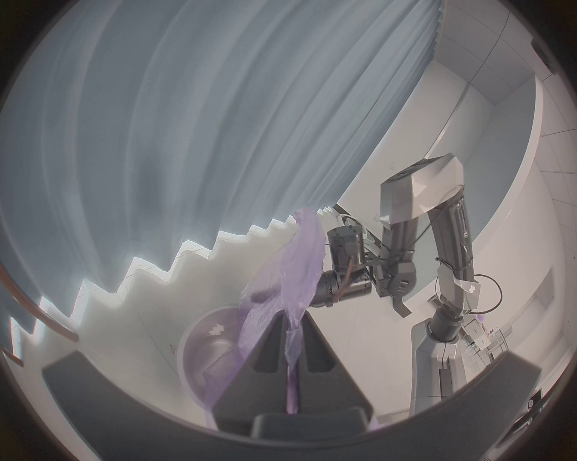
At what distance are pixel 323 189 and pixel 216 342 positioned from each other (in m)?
1.144

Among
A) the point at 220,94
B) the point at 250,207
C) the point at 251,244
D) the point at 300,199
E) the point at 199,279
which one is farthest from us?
the point at 300,199

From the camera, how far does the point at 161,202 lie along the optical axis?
12.40 inches

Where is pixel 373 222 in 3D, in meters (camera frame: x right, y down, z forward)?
(1.146, -0.115, 1.919)

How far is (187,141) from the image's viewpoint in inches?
9.80

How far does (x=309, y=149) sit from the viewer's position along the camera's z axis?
675 millimetres

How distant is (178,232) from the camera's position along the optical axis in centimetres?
47.0

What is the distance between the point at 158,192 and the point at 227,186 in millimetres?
218

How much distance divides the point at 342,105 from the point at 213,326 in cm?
94.0

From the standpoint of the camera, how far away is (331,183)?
121.5 cm

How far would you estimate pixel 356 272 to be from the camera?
22.2cm

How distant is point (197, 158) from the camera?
381 millimetres

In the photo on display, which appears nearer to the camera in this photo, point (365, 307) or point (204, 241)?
point (204, 241)

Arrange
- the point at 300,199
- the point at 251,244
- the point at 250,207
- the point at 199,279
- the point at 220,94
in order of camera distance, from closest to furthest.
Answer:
1. the point at 220,94
2. the point at 199,279
3. the point at 250,207
4. the point at 251,244
5. the point at 300,199

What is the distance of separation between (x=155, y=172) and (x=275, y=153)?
0.407 m

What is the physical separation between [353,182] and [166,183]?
2025mm

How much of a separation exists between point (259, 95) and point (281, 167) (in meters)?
0.321

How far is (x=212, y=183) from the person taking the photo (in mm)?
466

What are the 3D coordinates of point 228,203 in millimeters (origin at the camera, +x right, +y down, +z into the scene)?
(-209, -97, 527)

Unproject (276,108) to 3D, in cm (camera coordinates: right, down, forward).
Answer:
(-3.4, -35.4, 37.6)

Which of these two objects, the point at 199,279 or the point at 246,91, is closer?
the point at 246,91

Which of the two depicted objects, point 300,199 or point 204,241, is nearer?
point 204,241

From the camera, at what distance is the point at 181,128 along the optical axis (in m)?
0.228
